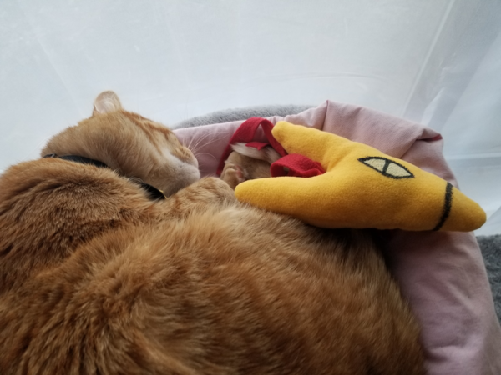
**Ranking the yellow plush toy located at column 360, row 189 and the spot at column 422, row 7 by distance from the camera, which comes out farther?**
the spot at column 422, row 7

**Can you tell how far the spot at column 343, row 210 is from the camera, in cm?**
approx. 30.4 cm

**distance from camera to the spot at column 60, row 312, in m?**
approx. 0.247 m

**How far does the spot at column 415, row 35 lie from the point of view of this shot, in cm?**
approx. 44.4 cm

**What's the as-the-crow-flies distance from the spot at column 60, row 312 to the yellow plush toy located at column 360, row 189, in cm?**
approx. 21.5 cm

